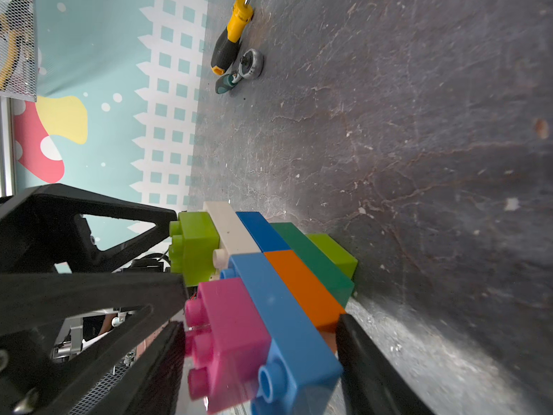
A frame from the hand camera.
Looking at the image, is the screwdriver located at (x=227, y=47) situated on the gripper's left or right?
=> left
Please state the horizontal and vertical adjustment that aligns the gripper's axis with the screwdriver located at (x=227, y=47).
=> left 1.8 inches / up 4.9 inches
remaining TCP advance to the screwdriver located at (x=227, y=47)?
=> about 13.5 inches
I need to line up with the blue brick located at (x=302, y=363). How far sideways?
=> right 0.6 inches
